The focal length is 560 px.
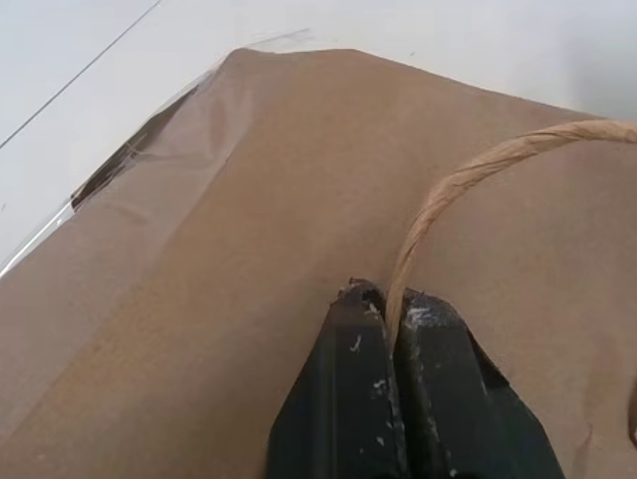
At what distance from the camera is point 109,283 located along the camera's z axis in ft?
0.381

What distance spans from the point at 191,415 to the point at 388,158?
0.248 feet

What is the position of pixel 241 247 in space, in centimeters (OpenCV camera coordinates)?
(-1.6, 0.2, 11.7)

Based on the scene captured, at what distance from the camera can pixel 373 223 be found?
0.122m

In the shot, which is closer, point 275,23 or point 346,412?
point 346,412

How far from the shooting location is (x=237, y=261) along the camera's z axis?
115 millimetres

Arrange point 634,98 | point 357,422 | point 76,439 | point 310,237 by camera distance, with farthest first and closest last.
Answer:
point 634,98, point 310,237, point 76,439, point 357,422

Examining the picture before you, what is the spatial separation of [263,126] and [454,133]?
49 millimetres

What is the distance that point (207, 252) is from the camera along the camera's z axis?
0.117 meters

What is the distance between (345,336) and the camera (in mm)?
77

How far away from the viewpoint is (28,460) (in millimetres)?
87

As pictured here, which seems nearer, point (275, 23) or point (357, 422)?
point (357, 422)

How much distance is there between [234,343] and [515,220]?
64 millimetres

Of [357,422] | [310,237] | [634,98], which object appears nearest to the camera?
[357,422]

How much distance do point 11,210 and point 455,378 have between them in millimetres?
258

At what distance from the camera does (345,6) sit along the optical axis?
1.295 ft

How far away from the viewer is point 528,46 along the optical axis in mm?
351

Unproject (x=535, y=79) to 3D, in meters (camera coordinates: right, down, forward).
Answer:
(0.129, -0.096, 0.327)

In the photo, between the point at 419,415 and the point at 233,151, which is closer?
the point at 419,415

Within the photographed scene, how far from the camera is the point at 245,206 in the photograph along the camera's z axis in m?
0.125

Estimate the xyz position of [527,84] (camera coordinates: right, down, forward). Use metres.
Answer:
(0.123, -0.091, 0.324)

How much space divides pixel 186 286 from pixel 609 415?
0.082 meters

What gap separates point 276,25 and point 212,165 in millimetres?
273
